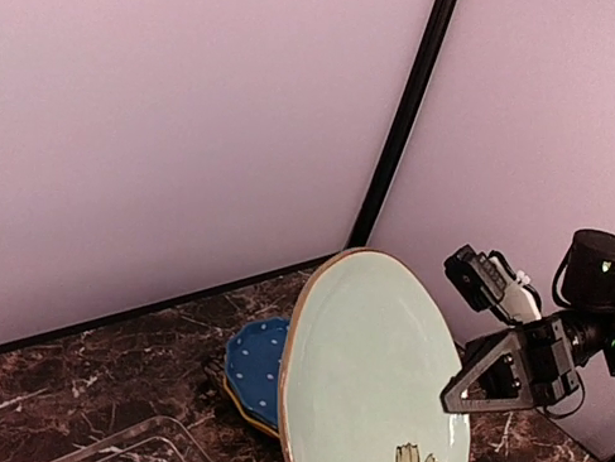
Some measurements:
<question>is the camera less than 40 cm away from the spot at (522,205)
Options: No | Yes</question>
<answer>No</answer>
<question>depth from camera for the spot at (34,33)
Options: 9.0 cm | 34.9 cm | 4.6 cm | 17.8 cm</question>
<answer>34.9 cm</answer>
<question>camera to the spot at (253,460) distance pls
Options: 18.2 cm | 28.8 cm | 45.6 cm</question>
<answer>45.6 cm</answer>
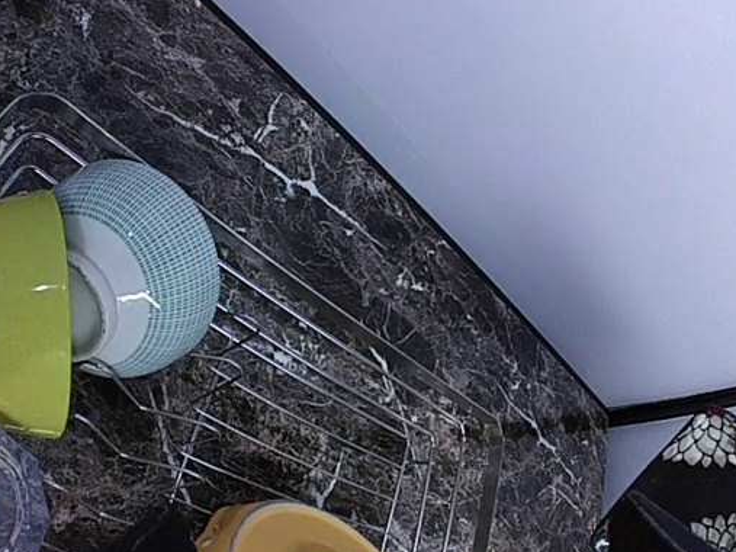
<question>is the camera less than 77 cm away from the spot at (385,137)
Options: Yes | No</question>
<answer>Yes</answer>
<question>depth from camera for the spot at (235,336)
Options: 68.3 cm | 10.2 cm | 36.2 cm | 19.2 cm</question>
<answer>36.2 cm</answer>
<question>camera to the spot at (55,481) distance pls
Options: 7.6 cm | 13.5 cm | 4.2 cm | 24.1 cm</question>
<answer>24.1 cm</answer>
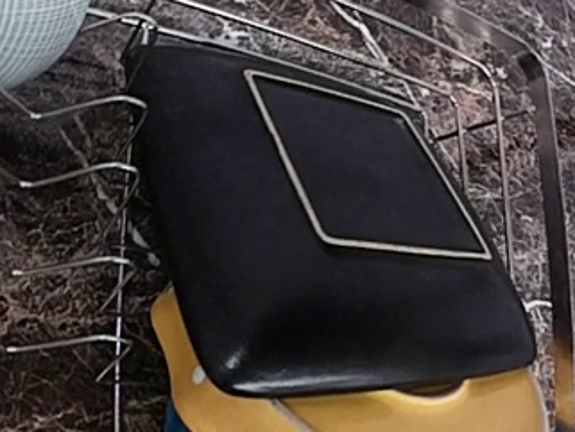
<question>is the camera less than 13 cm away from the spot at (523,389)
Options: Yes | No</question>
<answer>No</answer>
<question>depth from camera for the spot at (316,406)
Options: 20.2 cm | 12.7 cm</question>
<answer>20.2 cm</answer>
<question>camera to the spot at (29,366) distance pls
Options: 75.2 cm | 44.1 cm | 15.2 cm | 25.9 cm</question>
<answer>25.9 cm</answer>
